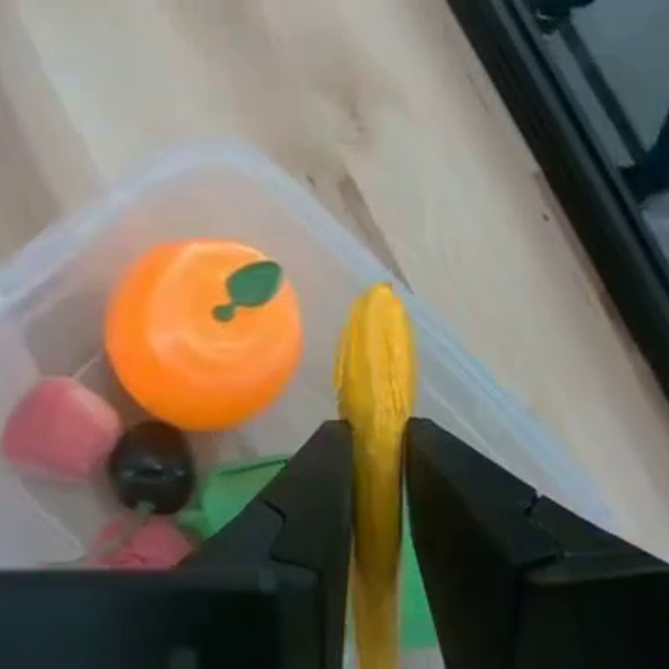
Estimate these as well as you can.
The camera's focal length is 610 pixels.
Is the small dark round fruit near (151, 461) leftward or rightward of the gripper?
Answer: Left.
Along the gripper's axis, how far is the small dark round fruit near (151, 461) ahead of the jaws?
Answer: Around 42mm.
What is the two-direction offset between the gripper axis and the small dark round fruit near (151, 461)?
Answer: Left by 55mm and down by 30mm.
